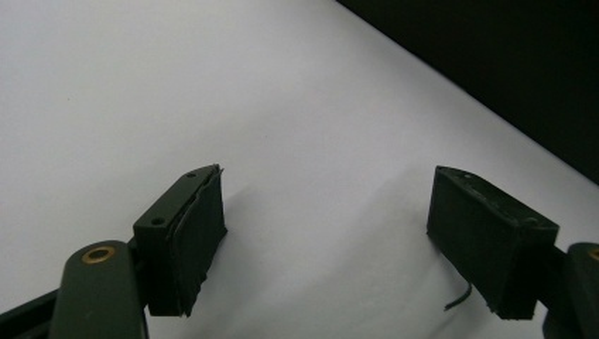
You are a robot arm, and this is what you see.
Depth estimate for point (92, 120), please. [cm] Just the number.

12.8

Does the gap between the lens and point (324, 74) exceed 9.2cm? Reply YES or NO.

YES

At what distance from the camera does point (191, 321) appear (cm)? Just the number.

8.9

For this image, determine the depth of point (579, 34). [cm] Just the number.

8.9

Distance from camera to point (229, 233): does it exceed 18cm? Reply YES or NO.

NO

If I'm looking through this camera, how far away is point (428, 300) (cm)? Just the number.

9.3

